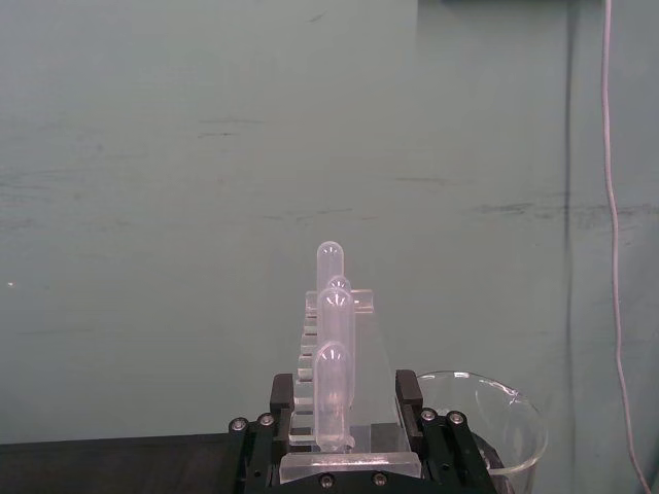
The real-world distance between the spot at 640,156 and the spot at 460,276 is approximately 32.4cm.
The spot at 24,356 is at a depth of 65.8cm.
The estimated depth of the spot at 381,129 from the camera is 56.7cm.
